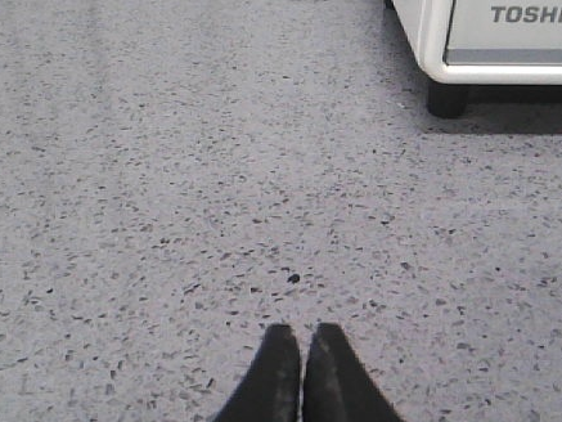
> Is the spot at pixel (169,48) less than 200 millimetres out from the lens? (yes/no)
No.
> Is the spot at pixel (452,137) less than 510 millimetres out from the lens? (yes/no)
Yes.
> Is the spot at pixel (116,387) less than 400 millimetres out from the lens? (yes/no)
Yes.
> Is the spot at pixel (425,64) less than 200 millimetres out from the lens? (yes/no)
No.
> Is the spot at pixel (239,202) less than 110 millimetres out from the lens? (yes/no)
No.
